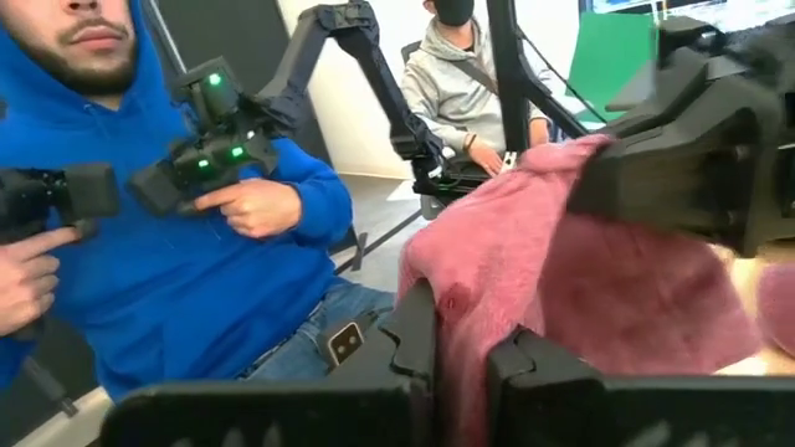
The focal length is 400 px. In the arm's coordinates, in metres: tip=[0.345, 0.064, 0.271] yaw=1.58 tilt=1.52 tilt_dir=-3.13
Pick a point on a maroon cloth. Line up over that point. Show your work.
Maroon cloth: at (616, 287)
Spot straight below the gripper: (444, 292)
Error right in the image ~ 0.066 m
Error up in the image ~ 0.044 m
Image right, in the arm's axes = (cos(yaw), sin(yaw)) = (cos(1.58), sin(1.58)) = (-0.009, 1.000)
Image up, in the arm's axes = (-sin(yaw), cos(yaw)) = (-1.000, -0.009)
Move = error right * image right + error up * image up = 0.066 * (-0.009, 1.000) + 0.044 * (-1.000, -0.009) = (-0.045, 0.066) m
Goal = tip + move = (0.345, 0.064) + (-0.045, 0.066) = (0.300, 0.130) m
Length of the move = sqrt((-0.045)**2 + 0.066**2) = 0.080 m
Lined up before the move (within 0.02 m)? 0.080 >= 0.02, so no
